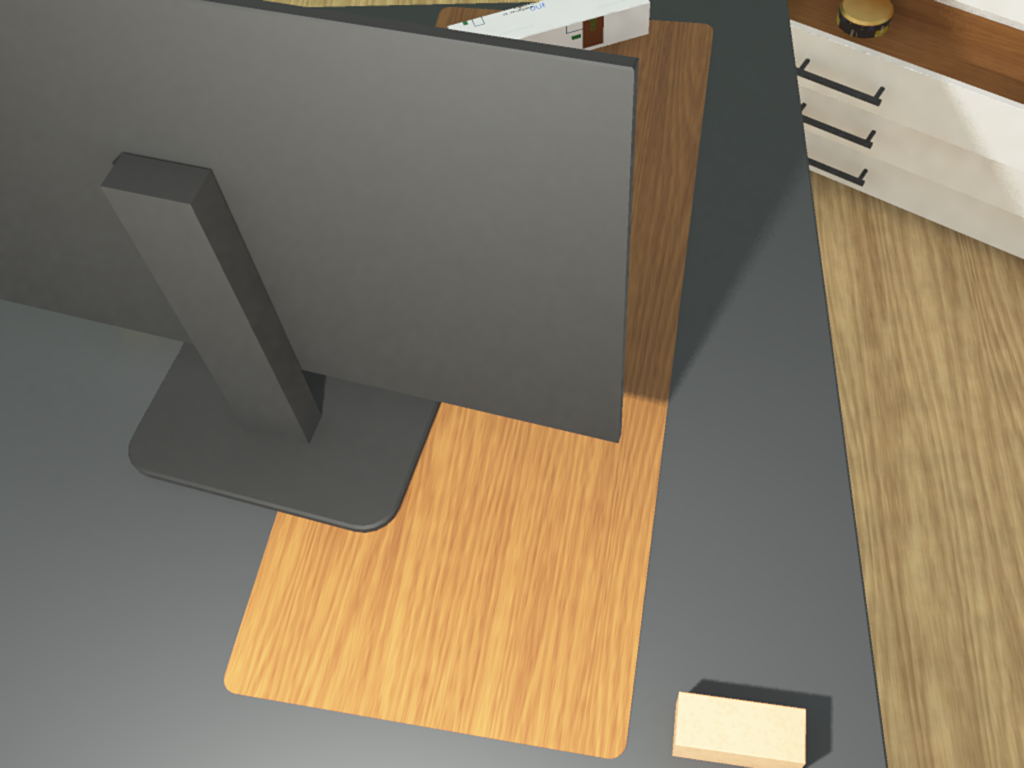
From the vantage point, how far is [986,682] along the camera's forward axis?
1391 mm

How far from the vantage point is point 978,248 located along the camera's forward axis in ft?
5.79

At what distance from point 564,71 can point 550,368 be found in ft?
0.78

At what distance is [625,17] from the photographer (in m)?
0.98

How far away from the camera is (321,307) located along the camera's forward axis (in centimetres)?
65.5

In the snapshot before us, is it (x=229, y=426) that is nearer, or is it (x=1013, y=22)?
(x=229, y=426)

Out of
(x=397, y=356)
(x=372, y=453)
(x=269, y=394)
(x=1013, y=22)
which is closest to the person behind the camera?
(x=397, y=356)

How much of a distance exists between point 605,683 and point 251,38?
45.0 centimetres

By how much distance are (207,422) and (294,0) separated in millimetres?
1687

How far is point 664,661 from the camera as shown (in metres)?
0.69

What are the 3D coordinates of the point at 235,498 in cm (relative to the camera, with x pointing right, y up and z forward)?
(-20.4, -8.5, 76.6)

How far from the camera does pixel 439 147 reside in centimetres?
49.4

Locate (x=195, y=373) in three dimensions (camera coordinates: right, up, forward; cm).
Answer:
(-25.1, 0.8, 82.1)

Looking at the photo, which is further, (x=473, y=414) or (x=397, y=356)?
(x=473, y=414)

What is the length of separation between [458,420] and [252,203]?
27.0 cm

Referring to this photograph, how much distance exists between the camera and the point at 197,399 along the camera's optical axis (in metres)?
0.81

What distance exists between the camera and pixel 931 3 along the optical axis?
1671mm
